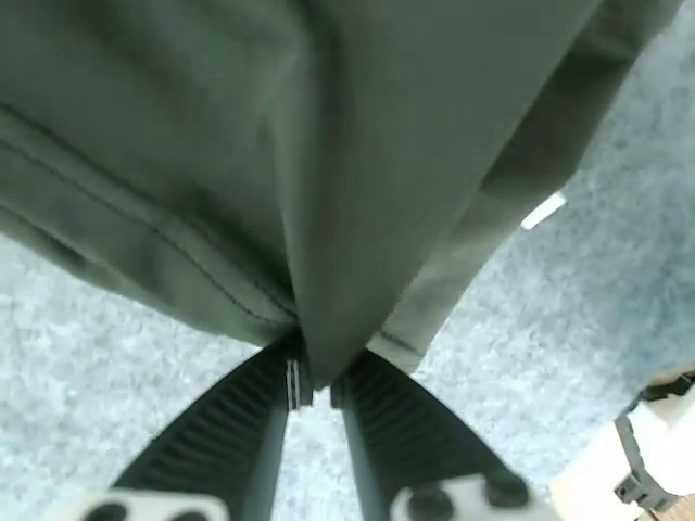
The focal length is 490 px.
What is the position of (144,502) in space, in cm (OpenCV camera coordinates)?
(-3.0, 3.6, 7.3)

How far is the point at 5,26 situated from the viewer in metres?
0.101

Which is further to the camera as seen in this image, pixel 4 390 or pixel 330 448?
pixel 330 448

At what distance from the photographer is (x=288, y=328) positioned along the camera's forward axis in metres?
0.134

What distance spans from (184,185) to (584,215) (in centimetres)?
12.9

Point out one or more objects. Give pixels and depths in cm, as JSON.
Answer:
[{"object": "olive shirt", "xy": [327, 163], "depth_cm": 11.8}]

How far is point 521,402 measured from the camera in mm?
197

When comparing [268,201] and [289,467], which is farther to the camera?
[289,467]

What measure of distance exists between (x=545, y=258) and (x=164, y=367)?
0.133 m

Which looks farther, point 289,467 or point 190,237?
point 289,467

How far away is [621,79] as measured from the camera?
0.137 m

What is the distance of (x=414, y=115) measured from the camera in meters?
0.120

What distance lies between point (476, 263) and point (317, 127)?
0.222ft

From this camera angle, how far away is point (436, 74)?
118mm

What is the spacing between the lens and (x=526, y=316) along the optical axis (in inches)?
7.10

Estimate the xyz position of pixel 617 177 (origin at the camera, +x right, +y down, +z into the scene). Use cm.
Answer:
(8.9, -2.8, 16.2)

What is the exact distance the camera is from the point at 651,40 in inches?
5.48

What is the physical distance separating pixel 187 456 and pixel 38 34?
0.092 metres
